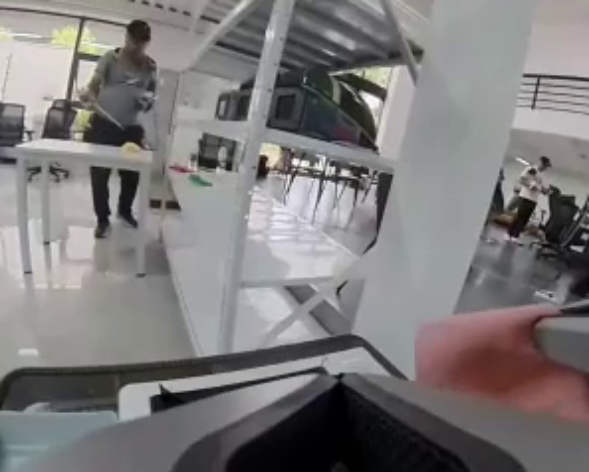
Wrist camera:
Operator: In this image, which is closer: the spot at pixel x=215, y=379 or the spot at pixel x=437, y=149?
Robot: the spot at pixel x=215, y=379
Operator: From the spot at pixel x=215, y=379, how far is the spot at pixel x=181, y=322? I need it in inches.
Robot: 53.0 inches
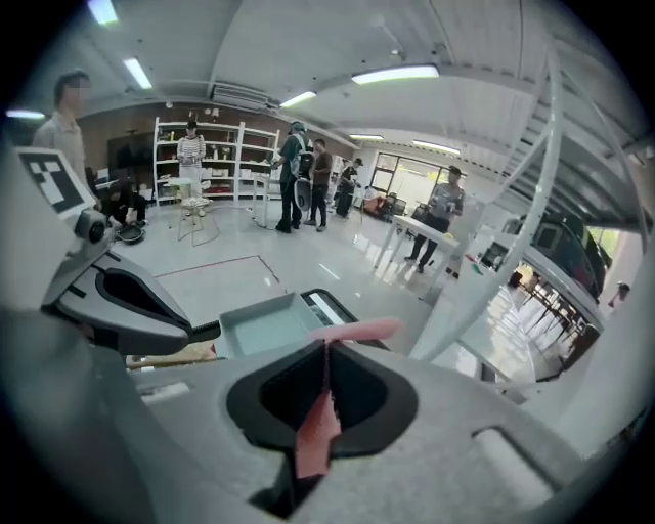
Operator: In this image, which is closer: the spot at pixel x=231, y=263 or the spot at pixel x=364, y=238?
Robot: the spot at pixel x=231, y=263
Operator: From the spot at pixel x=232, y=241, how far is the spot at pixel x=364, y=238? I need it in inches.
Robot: 91.2 inches
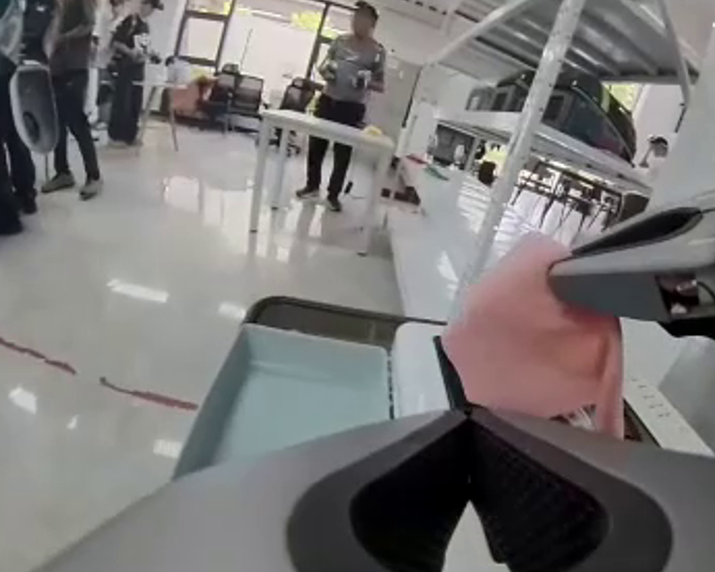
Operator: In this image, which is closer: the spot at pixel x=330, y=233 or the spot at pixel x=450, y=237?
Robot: the spot at pixel x=450, y=237
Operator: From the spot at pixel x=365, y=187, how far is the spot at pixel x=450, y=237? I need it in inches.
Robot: 100.9 inches
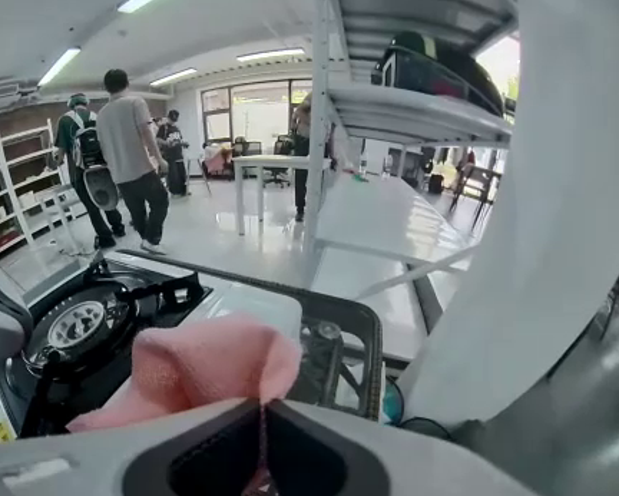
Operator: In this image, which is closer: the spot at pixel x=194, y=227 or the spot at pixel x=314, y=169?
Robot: the spot at pixel x=314, y=169
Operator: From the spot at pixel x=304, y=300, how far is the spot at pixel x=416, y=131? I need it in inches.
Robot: 41.8 inches
